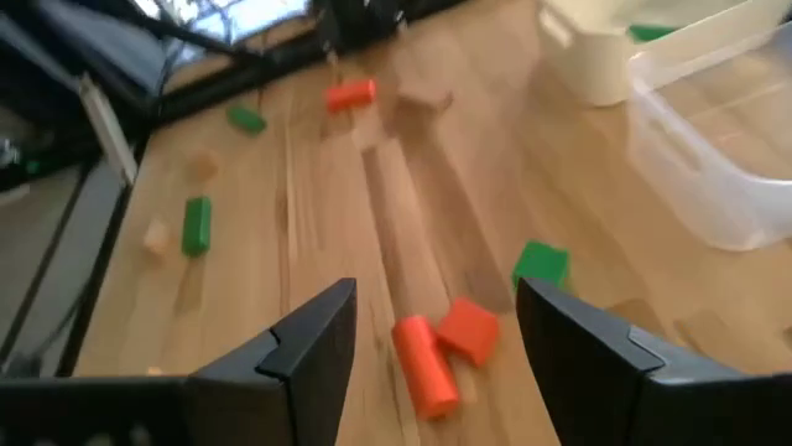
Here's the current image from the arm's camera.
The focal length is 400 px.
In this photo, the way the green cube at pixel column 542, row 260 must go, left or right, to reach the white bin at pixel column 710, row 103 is right.
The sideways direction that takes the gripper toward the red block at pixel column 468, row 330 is right.
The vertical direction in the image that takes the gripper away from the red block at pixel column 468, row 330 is up.
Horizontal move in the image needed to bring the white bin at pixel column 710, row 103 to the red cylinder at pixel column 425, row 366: left.
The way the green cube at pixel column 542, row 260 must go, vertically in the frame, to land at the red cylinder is down.
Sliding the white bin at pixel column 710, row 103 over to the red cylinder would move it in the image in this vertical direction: down.
